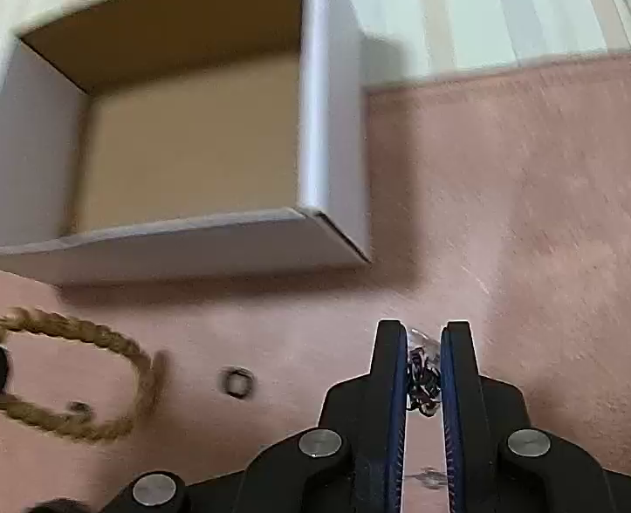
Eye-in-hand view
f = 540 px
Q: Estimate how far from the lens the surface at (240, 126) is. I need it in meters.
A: About 0.258 m.
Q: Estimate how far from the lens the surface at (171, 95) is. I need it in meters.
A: About 0.278 m.
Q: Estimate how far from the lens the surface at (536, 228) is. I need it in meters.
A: About 0.205 m.
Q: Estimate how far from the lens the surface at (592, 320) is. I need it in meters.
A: About 0.189 m.
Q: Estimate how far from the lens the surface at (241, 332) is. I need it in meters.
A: About 0.235 m.
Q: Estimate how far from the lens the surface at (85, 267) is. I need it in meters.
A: About 0.229 m.
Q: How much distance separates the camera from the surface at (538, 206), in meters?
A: 0.206 m, roughly.
